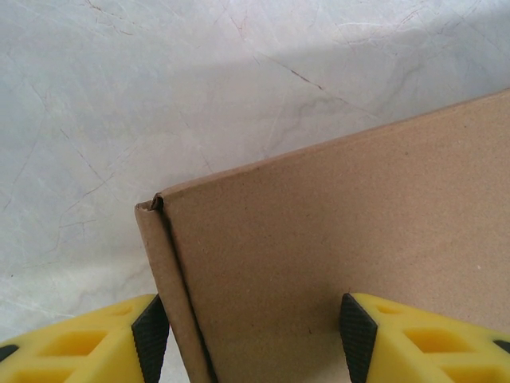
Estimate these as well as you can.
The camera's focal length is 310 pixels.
* **tool-frame planar fingertip move to the brown cardboard located at 392,211:** right: 5 cm / up: 2 cm
